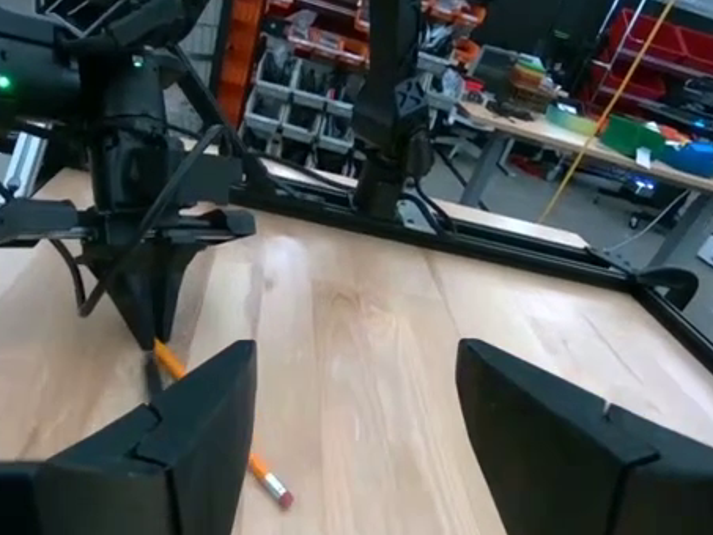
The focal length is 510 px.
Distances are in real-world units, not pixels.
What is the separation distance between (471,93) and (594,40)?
2.502 m

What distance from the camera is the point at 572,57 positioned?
4161 mm

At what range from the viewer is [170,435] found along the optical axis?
62 mm

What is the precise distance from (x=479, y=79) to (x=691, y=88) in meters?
2.444

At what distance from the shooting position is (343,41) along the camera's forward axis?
6.662 ft

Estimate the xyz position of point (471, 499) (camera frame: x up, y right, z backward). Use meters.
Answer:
(-0.144, 0.070, -0.320)

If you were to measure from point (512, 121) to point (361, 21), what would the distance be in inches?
30.24

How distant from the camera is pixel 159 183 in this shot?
0.307 metres

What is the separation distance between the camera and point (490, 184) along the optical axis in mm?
3830

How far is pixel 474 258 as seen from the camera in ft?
2.101

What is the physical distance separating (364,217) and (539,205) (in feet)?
11.152

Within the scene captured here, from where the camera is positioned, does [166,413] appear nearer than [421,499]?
Yes

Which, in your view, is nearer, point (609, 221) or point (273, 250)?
point (273, 250)

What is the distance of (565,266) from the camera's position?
26.27 inches

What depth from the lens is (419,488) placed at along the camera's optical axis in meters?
0.315

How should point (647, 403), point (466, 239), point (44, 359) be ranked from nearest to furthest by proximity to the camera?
point (44, 359) < point (647, 403) < point (466, 239)

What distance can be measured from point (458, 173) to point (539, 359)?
332.8 centimetres

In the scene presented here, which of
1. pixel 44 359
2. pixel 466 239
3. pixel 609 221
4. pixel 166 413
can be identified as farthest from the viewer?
pixel 609 221

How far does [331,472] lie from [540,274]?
17.73 inches

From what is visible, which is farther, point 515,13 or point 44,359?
point 515,13

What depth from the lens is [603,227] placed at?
370.5 cm

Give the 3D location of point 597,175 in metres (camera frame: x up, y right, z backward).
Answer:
(0.795, 2.064, -4.602)

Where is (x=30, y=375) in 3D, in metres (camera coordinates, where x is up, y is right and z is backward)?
(-0.066, -0.199, -0.289)
